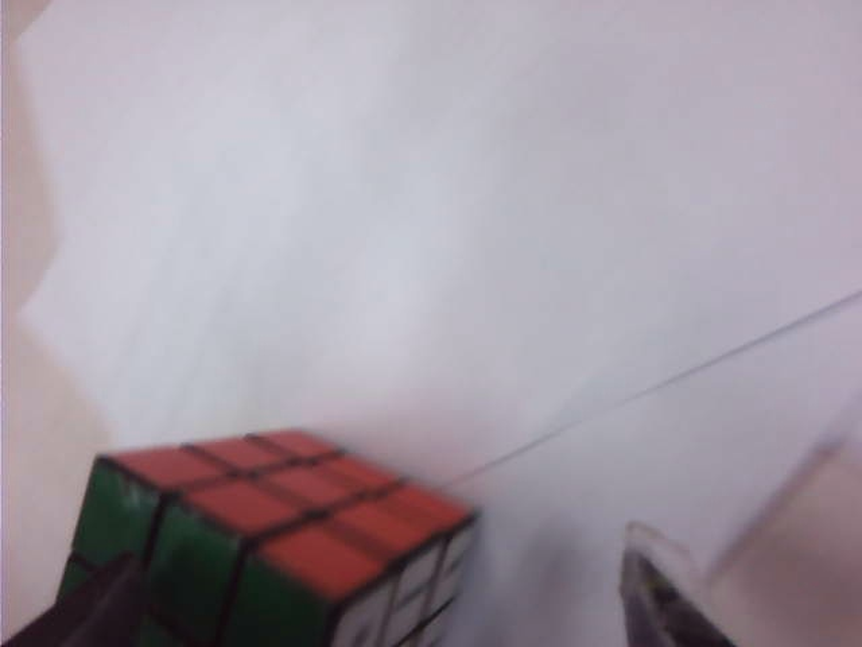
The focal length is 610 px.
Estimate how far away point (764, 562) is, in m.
0.116
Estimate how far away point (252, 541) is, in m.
0.097
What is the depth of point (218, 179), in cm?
18.2
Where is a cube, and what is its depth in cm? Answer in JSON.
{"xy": [274, 538], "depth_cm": 10.0}
